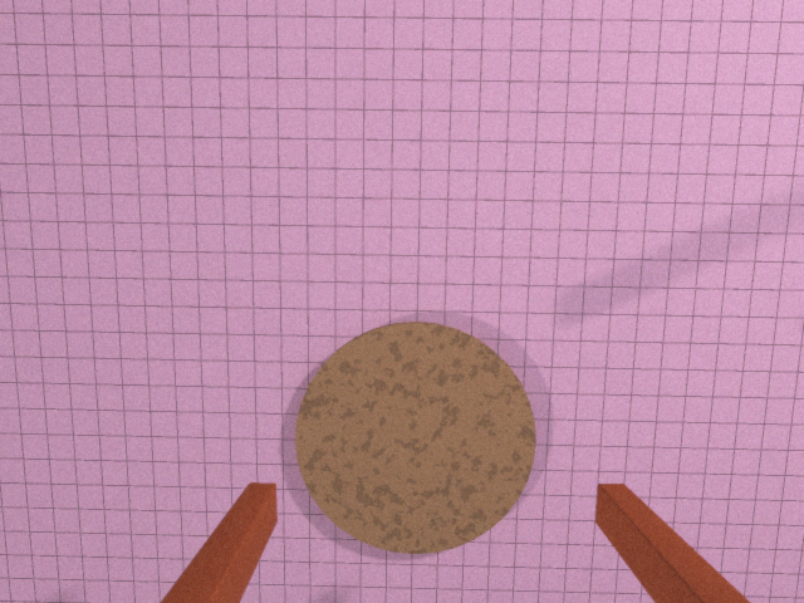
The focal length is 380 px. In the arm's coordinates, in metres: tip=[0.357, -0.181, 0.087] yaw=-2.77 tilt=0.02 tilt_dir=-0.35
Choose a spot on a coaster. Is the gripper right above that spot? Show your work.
Coaster: pixel (415, 437)
Where the gripper would land: (427, 430)
Error right in the picture ≈ -0.004 m
Error up in the picture ≈ -0.003 m
Picture right, in the arm's axes = (cos(yaw), sin(yaw)) = (cos(-2.77), sin(-2.77)) = (-0.932, -0.363)
Picture up, in the arm's axes = (-sin(yaw), cos(yaw)) = (0.363, -0.932)
Move = error right × picture right + error up × picture up = -0.004 × (-0.932, -0.363) + (-0.003) × (0.363, -0.932) = (0.003, 0.004) m
New position = tip + move = (0.357, -0.181) + (0.003, 0.004) = (0.360, -0.177) m
Length of the move = √(0.003² + 0.004²) = 0.005 m
Lined up (within 0.02 m)? 0.005 < 0.02, so yes
